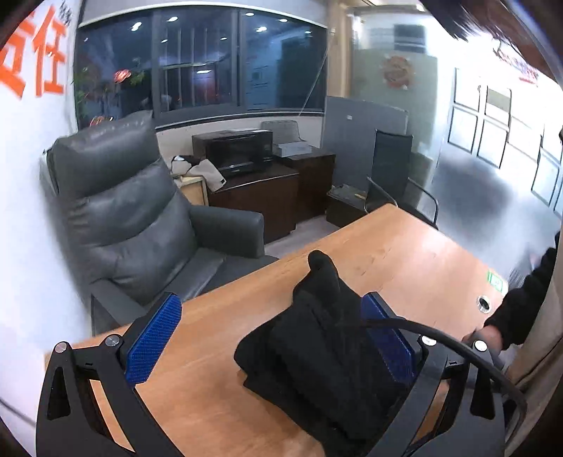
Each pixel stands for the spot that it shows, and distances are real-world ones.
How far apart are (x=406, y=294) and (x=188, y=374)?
0.573 metres

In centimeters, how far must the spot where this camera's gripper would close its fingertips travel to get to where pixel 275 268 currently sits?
46.8

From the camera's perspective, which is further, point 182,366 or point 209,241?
point 209,241

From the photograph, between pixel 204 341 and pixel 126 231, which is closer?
pixel 204 341

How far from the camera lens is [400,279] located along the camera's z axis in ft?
1.794

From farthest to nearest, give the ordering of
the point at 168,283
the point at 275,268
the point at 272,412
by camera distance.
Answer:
the point at 168,283 → the point at 275,268 → the point at 272,412

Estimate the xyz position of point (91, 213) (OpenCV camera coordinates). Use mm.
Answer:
(-715, -73, 625)

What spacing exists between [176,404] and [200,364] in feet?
0.350

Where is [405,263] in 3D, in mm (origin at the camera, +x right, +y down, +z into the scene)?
(423, 99, 600)

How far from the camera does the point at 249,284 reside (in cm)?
54.4

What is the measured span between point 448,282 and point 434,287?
0.246 ft

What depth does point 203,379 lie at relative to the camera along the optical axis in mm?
338

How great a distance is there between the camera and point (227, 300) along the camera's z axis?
1.652 ft

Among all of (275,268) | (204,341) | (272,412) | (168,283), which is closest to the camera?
(272,412)

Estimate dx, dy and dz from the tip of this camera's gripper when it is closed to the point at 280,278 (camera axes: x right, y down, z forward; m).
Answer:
(0.017, 0.086, 0.433)

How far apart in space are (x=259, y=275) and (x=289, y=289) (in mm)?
89

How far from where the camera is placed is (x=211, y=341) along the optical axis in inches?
16.23

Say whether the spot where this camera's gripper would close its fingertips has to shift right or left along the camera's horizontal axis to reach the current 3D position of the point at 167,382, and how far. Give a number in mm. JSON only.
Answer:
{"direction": "left", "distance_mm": 213}

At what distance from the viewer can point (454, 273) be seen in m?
0.540

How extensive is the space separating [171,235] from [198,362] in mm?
676

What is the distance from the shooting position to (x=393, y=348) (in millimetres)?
75

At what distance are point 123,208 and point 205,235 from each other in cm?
41.6

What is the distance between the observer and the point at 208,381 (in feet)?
1.102

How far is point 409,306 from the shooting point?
1.530 feet

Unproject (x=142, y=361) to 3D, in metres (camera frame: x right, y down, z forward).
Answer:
(-0.055, 0.054, 0.067)

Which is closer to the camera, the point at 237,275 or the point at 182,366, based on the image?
the point at 182,366

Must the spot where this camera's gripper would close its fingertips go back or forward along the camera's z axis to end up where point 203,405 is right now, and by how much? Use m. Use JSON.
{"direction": "forward", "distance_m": 0.161}
